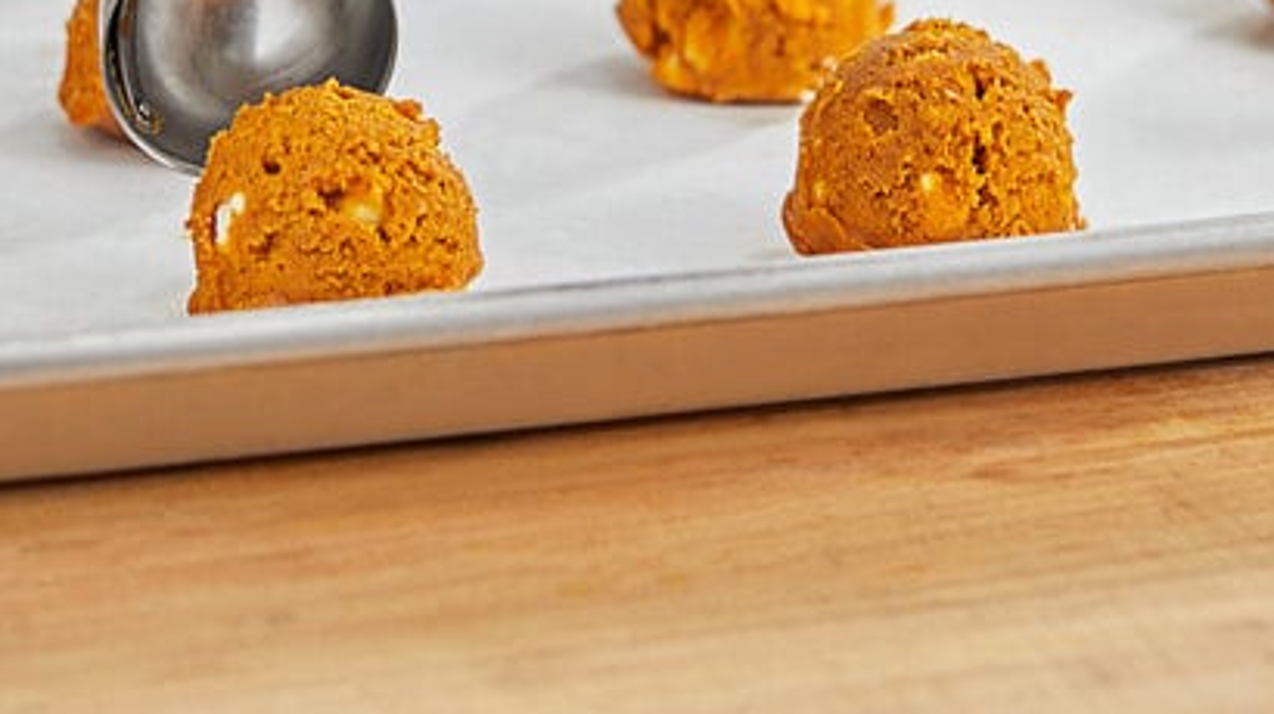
What's the distance from my viewpoint to the cookie dough ball at pixel (327,203)? Measure in mm. Just the number. 709
How far away from the viewer does the metal scoop bowl at pixel (237,7) sit? Measure in mm. Just the number. 769
Let me know the depth of the spot at pixel (337,35). Measure in mm. Just the number. 777
Work out how far the spot at pixel (88,287) is from the camera's viewpoint. Measure in mm. Just the number. 740
Need depth of the spot at pixel (343,197) from the camera. Measure in mm. Just the number. 710
Give me the range from the camera to the spot at pixel (607,383). Measure in mm. Just the number. 687
